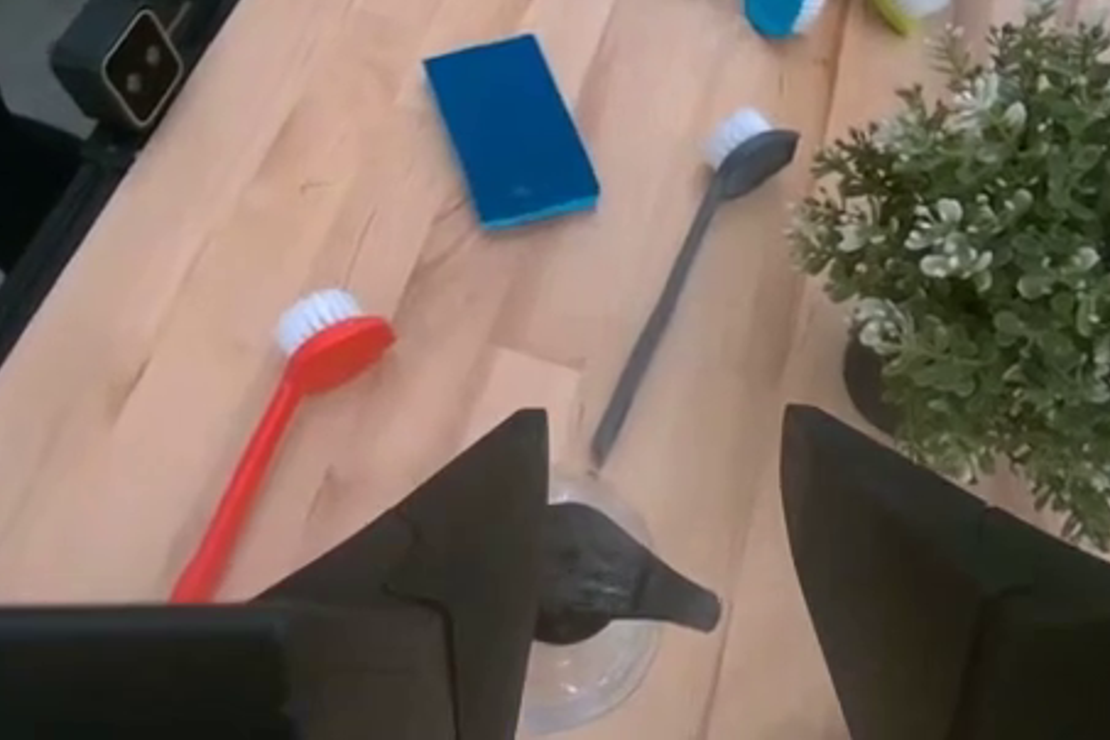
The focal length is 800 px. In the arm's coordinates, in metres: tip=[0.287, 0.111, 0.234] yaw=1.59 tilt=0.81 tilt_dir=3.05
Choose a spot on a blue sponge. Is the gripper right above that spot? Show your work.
Blue sponge: pixel (523, 160)
Where the gripper would land: (554, 602)
Offset right in the image ≈ -0.022 m
Offset up in the image ≈ 0.209 m
Image right, in the arm's axes = (cos(yaw), sin(yaw)) = (cos(1.59), sin(1.59)) = (-0.019, 1.000)
Image up, in the arm's axes = (-sin(yaw), cos(yaw)) = (-1.000, -0.019)
Move = offset right × image right + offset up × image up = -0.022 × (-0.019, 1.000) + 0.209 × (-1.000, -0.019) = (-0.209, -0.026) m
Goal = tip + move = (0.287, 0.111) + (-0.209, -0.026) = (0.078, 0.085) m
Distance to move = √((-0.209)² + (-0.026)²) = 0.211 m
Lined up (within 0.02 m)? 0.211 ≥ 0.02, so no
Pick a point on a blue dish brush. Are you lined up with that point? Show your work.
Blue dish brush: pixel (785, 3)
Where the gripper would land: (554, 602)
Offset right in the image ≈ 0.123 m
Offset up in the image ≈ 0.321 m
Image right, in the arm's axes = (cos(yaw), sin(yaw)) = (cos(1.59), sin(1.59)) = (-0.019, 1.000)
Image up, in the arm's axes = (-sin(yaw), cos(yaw)) = (-1.000, -0.019)
Move = offset right × image right + offset up × image up = 0.123 × (-0.019, 1.000) + 0.321 × (-1.000, -0.019) = (-0.323, 0.117) m
Goal = tip + move = (0.287, 0.111) + (-0.323, 0.117) = (-0.036, 0.228) m
Distance to move = √((-0.323)² + 0.117²) = 0.344 m
Lined up (within 0.02 m)? 0.344 ≥ 0.02, so no
